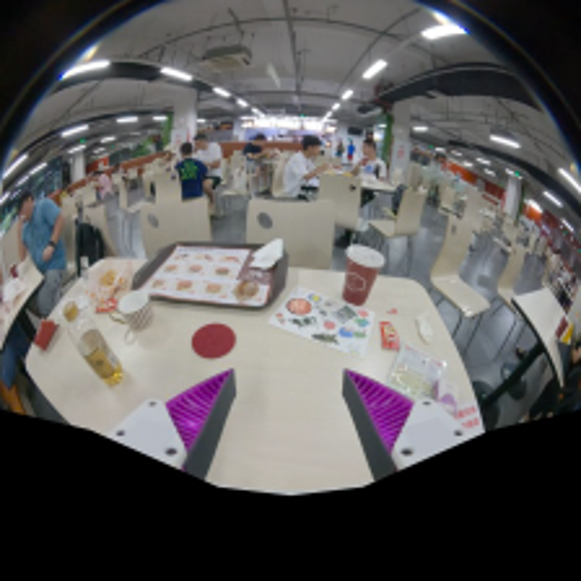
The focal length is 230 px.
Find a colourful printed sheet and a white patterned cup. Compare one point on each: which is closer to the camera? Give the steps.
Colourful printed sheet: pixel (325, 320), depth ≈ 48.9 cm
White patterned cup: pixel (136, 307), depth ≈ 39.1 cm
Comparison: 39.1 < 48.9
Closer to the camera: white patterned cup
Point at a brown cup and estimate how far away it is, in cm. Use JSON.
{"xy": [361, 273], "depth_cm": 47.2}
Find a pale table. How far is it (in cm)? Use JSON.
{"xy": [273, 390], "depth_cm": 34.7}
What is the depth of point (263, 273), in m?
0.605
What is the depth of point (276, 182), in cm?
252.3
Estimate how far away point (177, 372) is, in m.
0.351
